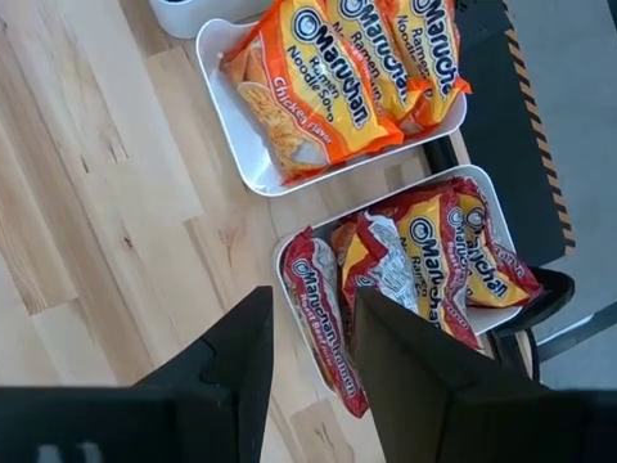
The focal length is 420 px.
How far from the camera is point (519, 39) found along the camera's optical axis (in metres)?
1.44

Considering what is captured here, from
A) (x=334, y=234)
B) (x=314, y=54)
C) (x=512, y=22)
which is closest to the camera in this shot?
(x=314, y=54)

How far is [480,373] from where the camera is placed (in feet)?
0.21

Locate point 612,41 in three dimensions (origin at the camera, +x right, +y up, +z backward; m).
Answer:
(1.059, 0.663, -1.527)

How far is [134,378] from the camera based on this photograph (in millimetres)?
370

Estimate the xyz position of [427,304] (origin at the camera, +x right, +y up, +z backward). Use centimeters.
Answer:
(9.3, -5.8, -33.6)

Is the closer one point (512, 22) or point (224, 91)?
point (224, 91)

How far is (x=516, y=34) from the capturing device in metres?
1.44

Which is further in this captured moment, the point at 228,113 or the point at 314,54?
the point at 228,113

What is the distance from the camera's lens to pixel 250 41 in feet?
1.08

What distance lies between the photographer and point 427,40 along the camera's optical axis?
32.5 cm

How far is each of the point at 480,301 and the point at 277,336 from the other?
187 mm

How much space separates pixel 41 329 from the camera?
1.143 ft

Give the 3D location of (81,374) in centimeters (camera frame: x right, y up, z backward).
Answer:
(-20.5, -13.0, -35.8)

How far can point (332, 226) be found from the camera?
1.215ft

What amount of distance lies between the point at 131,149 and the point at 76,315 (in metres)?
0.16

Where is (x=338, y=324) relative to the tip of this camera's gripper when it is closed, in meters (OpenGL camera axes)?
(0.019, -0.048, -0.195)

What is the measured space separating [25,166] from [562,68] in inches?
65.84

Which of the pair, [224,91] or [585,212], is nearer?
[224,91]

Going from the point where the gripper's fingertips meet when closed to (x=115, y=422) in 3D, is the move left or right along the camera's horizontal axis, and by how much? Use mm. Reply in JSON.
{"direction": "left", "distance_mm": 18}

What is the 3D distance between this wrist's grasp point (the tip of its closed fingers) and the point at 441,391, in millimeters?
51

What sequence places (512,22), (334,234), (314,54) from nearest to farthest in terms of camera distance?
(314,54), (334,234), (512,22)

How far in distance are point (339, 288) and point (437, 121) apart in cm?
15.8

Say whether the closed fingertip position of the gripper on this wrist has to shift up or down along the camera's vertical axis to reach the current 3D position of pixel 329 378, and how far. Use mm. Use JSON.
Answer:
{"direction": "down", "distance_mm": 94}

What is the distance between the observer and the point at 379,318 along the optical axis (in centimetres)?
8.5

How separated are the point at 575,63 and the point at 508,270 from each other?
149.9 centimetres

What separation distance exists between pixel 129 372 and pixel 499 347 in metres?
0.37
